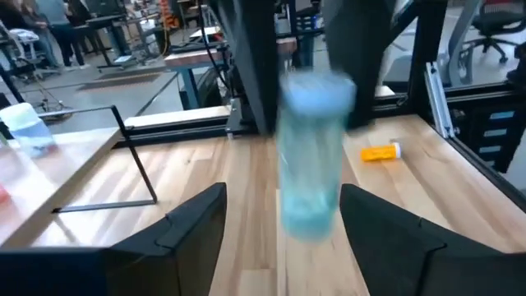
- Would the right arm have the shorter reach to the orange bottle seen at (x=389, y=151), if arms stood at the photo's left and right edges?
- Yes
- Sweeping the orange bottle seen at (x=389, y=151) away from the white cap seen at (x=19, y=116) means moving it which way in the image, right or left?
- Right
